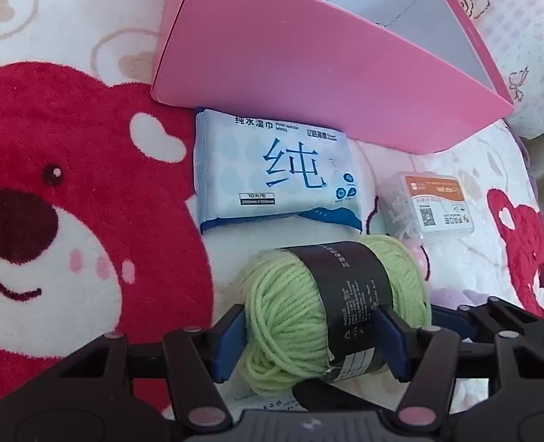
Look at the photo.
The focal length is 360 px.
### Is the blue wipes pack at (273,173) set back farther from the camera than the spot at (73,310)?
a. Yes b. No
a

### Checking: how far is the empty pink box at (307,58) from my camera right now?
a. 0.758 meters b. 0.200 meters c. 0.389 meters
b

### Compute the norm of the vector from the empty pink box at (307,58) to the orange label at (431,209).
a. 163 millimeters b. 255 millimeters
a

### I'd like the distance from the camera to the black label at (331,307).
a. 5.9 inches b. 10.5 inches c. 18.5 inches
a

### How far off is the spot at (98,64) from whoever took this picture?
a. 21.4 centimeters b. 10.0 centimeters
a

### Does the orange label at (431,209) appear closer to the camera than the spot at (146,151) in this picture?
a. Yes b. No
b

